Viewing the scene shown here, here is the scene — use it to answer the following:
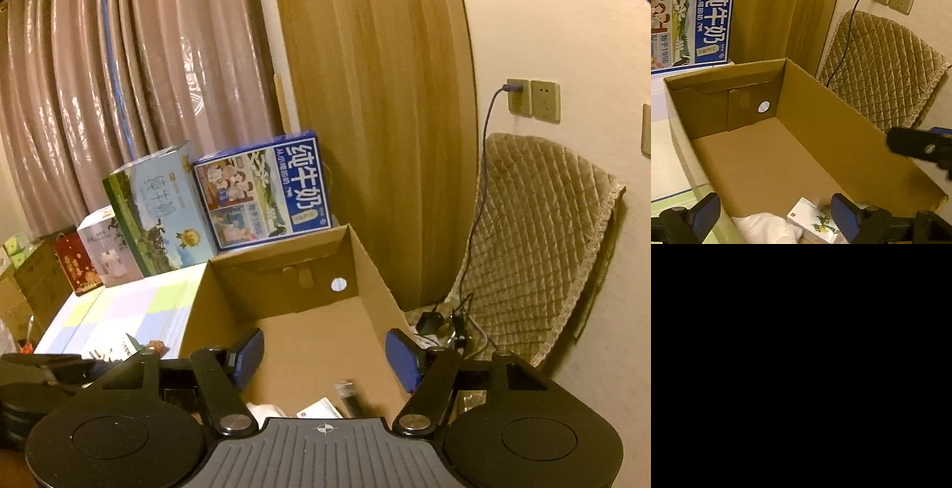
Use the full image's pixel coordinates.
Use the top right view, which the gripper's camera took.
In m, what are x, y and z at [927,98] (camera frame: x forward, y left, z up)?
(0.623, -0.358, 0.070)

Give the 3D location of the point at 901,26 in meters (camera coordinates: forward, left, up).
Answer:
(0.657, -0.308, 0.292)

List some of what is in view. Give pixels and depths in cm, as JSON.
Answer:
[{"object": "cardboard box", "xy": [847, 124], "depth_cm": 33.6}]

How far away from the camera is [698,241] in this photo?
67mm

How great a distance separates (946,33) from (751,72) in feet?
1.906

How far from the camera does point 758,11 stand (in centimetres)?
68.8

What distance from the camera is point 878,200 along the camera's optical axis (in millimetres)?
318

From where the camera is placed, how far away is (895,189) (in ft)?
0.954

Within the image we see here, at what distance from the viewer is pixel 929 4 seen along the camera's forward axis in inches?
23.55

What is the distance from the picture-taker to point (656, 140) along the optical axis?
0.359m

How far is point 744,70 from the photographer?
1.190 feet

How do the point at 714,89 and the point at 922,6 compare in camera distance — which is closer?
the point at 714,89

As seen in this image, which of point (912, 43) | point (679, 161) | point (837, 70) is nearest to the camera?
point (679, 161)

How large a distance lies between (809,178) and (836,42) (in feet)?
1.973

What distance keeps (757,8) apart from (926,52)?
513mm

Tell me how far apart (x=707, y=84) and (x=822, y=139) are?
0.197 metres

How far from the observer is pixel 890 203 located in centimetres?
30.0

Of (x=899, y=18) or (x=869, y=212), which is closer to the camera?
(x=869, y=212)
